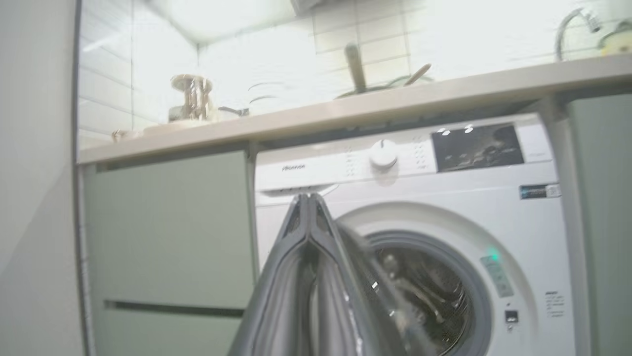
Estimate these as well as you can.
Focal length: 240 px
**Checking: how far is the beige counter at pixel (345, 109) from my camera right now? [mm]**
471 mm

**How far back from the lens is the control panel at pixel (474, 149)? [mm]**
436 mm

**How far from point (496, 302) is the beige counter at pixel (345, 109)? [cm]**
45.5 cm

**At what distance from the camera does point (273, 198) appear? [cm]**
53.6 cm

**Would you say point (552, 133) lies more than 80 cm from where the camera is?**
no

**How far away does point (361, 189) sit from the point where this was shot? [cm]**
48.6 cm

